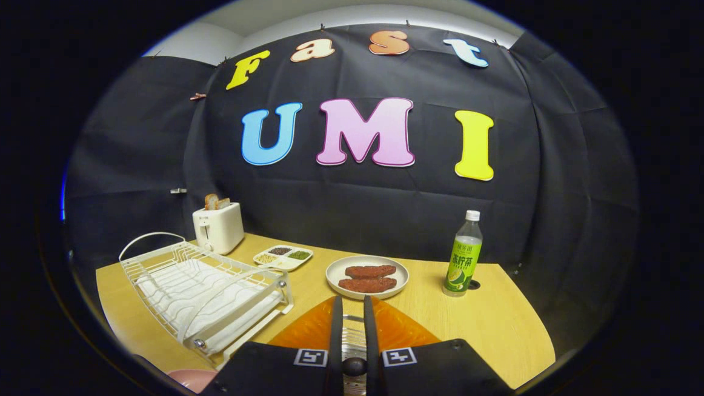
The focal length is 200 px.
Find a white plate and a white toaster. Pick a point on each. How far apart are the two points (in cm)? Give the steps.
White plate: at (337, 273), depth ≈ 47.2 cm
White toaster: at (216, 227), depth ≈ 50.0 cm
Offset across the image ≈ 40.1 cm
Depth offset = 50.0 − 47.2 = 2.8 cm
Straight-line distance = √(offset across the image² + depth offset²) = √(40.1² + 2.8²) = 40.2 cm
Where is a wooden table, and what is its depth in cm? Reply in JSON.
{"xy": [496, 330], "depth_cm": 22.6}
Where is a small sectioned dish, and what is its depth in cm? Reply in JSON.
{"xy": [282, 257], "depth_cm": 54.0}
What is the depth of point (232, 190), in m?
0.785
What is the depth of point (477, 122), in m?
0.547
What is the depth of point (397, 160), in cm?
62.8
